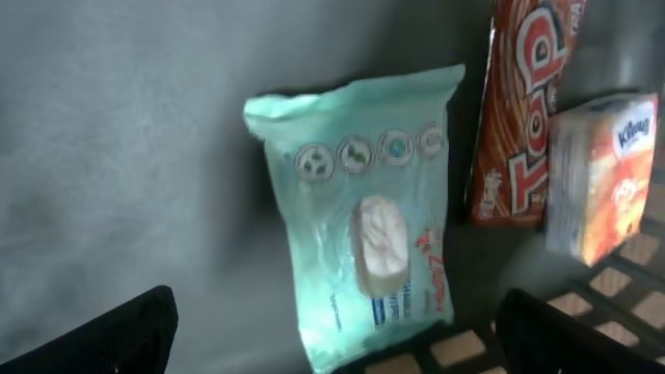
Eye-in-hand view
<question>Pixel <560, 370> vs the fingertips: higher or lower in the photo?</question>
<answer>Lower</answer>
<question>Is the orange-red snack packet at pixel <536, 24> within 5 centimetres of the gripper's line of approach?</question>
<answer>No</answer>
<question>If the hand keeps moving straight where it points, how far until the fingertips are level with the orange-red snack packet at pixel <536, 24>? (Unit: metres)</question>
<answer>0.081 metres</answer>
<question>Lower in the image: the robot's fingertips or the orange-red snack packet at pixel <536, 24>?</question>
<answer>The robot's fingertips</answer>
